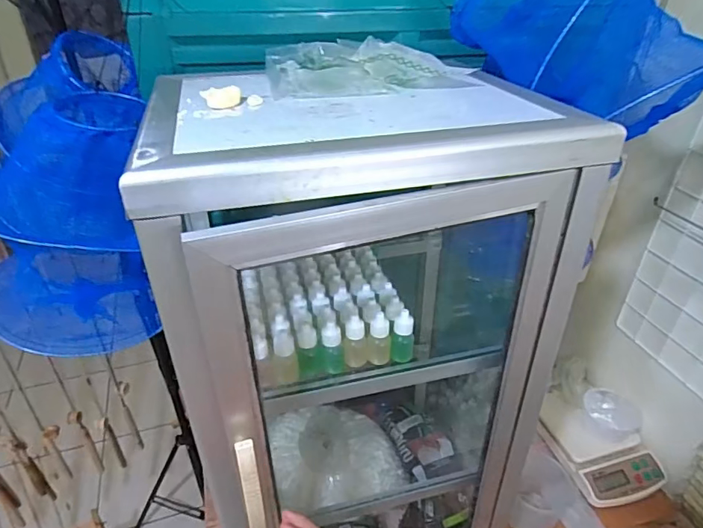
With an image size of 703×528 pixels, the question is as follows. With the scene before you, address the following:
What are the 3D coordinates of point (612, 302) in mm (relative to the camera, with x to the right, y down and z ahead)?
(485, 71, 892)

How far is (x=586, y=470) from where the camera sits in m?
0.838

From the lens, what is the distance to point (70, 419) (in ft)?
3.694

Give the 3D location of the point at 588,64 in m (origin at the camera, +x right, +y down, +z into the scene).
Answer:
(0.251, -0.211, 0.507)

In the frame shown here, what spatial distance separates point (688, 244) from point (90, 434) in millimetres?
1320

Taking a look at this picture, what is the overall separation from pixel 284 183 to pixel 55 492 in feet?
4.298

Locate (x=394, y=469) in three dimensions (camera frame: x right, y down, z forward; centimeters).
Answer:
(6.7, 31.5, 73.8)

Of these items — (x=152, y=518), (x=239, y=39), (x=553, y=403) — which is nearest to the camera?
(x=239, y=39)

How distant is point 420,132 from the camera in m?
0.360

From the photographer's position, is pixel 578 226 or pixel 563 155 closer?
pixel 563 155

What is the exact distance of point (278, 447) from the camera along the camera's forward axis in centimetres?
73.8

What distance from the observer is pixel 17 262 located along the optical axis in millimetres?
573

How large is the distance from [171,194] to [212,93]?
6.17 inches

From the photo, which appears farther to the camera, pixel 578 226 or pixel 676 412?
pixel 676 412

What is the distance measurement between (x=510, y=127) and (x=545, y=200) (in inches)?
2.46

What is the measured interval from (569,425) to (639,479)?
0.133m

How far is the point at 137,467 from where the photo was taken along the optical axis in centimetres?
163.3

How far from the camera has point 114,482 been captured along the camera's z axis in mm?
1669

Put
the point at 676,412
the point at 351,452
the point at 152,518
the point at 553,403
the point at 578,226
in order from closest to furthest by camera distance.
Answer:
the point at 578,226, the point at 351,452, the point at 676,412, the point at 553,403, the point at 152,518

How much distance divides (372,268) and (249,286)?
13.4 centimetres

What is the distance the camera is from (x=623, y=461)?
2.753ft

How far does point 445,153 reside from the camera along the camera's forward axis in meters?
0.335

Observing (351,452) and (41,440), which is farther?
(41,440)
